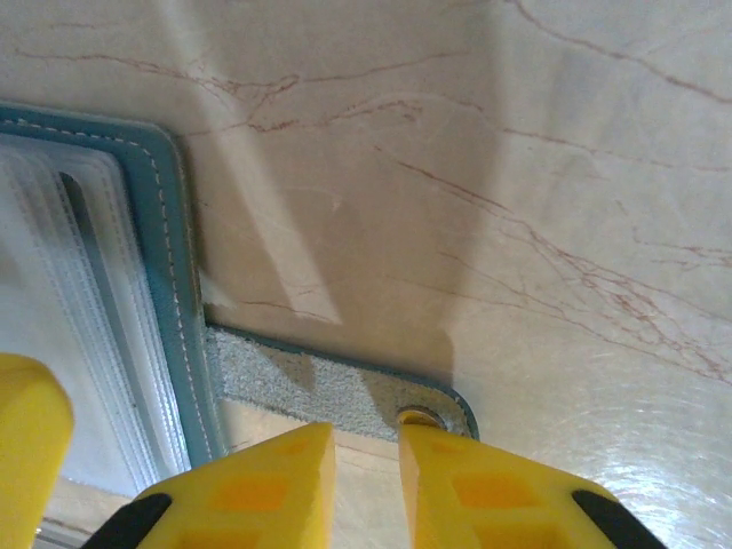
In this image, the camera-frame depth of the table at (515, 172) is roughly 0.063 m.
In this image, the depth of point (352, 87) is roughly 0.063 m.
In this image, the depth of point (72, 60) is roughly 0.072 m.
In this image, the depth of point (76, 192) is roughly 0.073 m.
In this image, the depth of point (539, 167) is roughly 0.062 m.
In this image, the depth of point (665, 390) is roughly 0.075 m.
